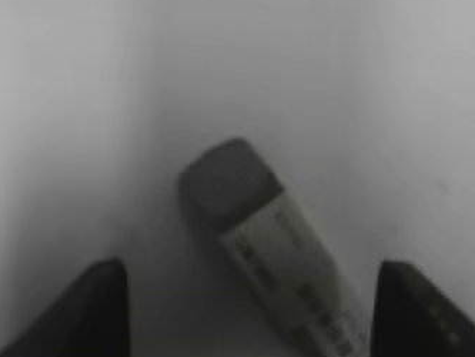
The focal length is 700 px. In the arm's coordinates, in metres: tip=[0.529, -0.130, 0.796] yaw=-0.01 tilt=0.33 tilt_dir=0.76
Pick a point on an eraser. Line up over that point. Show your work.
Eraser: pixel (281, 280)
Going straight down, the gripper lands at: (222, 283)
Offset right in the image ≈ 0.009 m
Offset up in the image ≈ 0.004 m
Image right, in the arm's axes = (cos(yaw), sin(yaw)) = (cos(-0.01), sin(-0.01)) = (1.000, -0.010)
Image up, in the arm's axes = (-sin(yaw), cos(yaw)) = (0.010, 1.000)
Move = offset right × image right + offset up × image up = 0.009 × (1.000, -0.010) + 0.004 × (0.010, 1.000) = (0.009, 0.004) m
Target = tip + move = (0.529, -0.130) + (0.009, 0.004) = (0.538, -0.126) m
Distance to move = √(0.009² + 0.004²) = 0.010 m
Lined up before the move (within 0.02 m)? 0.010 < 0.02, so yes
